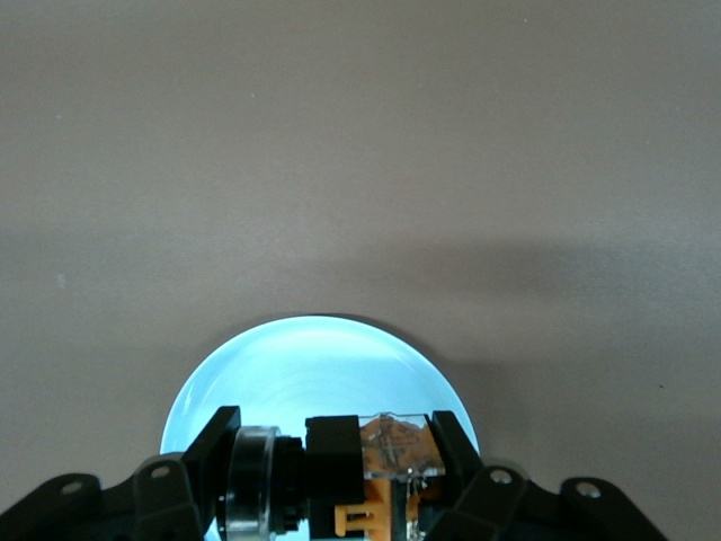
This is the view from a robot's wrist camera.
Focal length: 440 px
depth of point x=483, y=62 (millimetres): 250
point x=483, y=62 ↔ point x=87, y=141 distance (millimetres): 243
lens-to-point x=87, y=141 distance (millimetres): 266
Distance (point x=138, y=67, point x=379, y=372) (millimetres): 233
